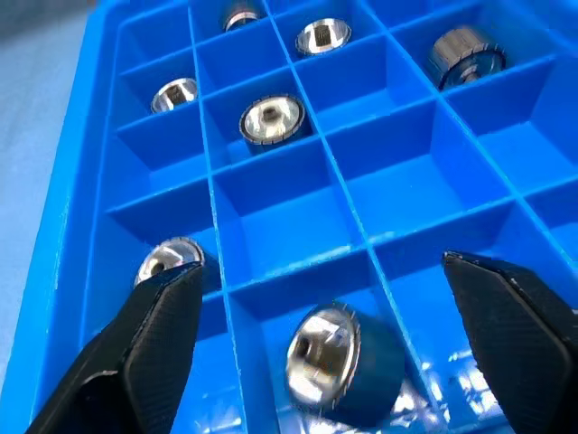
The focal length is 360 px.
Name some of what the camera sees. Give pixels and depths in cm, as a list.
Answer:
- metal roller [328,360]: 11.1 cm

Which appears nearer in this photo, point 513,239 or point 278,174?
point 513,239

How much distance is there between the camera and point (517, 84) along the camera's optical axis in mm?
152

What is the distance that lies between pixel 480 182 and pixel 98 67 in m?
0.205

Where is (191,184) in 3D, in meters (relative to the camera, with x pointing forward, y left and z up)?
(0.157, 0.043, 0.016)

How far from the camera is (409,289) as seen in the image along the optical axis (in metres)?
0.141

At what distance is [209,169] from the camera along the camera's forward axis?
15.8cm

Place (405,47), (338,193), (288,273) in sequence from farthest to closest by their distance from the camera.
(405,47), (338,193), (288,273)

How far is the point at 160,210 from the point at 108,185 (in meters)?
0.027

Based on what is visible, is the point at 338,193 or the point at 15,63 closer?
the point at 338,193

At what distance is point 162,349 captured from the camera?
7.3 centimetres

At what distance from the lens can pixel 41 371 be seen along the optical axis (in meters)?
0.101

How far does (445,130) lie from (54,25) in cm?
42.6

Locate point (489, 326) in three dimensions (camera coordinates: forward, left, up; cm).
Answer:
(8.2, -4.6, -2.5)

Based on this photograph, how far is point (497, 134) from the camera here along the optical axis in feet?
0.561

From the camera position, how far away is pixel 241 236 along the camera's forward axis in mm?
168

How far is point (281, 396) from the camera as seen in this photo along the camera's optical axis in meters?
0.131

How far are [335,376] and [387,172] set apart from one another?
0.335 ft
